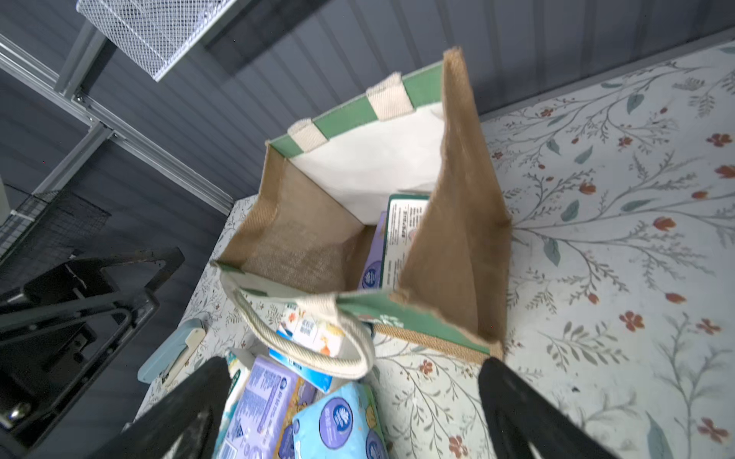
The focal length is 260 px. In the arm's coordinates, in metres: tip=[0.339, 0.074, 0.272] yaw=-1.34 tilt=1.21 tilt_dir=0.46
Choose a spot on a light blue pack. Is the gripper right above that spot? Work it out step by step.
Light blue pack: at (337, 421)
Going straight down, the gripper lands at: (487, 422)
Gap right in the picture ≈ -0.152 m
Gap up in the picture ≈ 0.002 m
Picture right, in the arm's axes = (cos(yaw), sin(yaw)) = (cos(-1.34), sin(-1.34)) = (0.229, -0.973)
Picture up, in the arm's axes = (-sin(yaw), cos(yaw)) = (0.973, 0.229)
Move = gap right * picture right + gap up * picture up = -0.152 * (0.229, -0.973) + 0.002 * (0.973, 0.229) = (-0.033, 0.148) m
Goal = tip + move = (0.339, 0.074) + (-0.033, 0.148) = (0.306, 0.222) m
Distance to move = sqrt((-0.033)^2 + 0.148^2) = 0.152 m
Lined up (within 0.02 m)? 0.152 >= 0.02, so no
